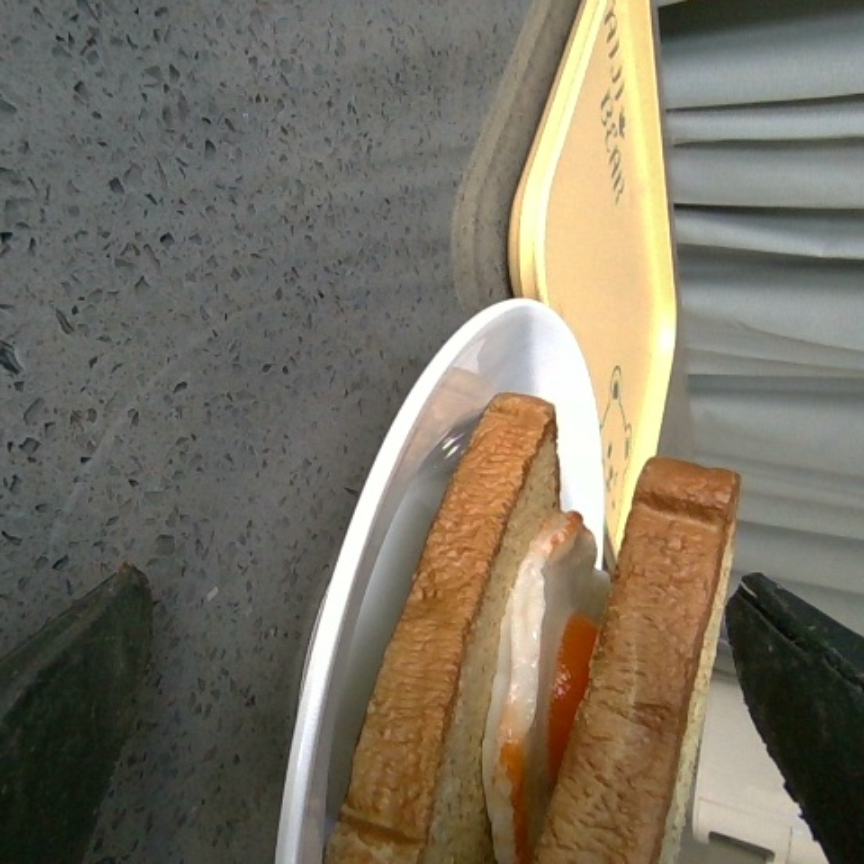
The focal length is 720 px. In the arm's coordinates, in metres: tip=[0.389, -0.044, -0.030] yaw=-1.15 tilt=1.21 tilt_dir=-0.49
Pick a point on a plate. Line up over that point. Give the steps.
Plate: at (515, 346)
Spot straight below the gripper: (342, 583)
Error right in the picture ≈ 0.070 m
Error up in the picture ≈ 0.050 m
Picture right, in the arm's axes = (cos(yaw), sin(yaw)) = (cos(-1.15), sin(-1.15)) = (0.408, -0.913)
Picture up, in the arm's axes = (-sin(yaw), cos(yaw)) = (0.913, 0.408)
Move = error right * picture right + error up * picture up = 0.070 * (0.408, -0.913) + 0.050 * (0.913, 0.408) = (0.074, -0.044) m
Target = tip + move = (0.389, -0.044) + (0.074, -0.044) = (0.463, -0.088) m
Distance to move = sqrt(0.074^2 + (-0.044)^2) = 0.086 m
Lined up to begin with (within 0.02 m)? 0.086 >= 0.02, so no
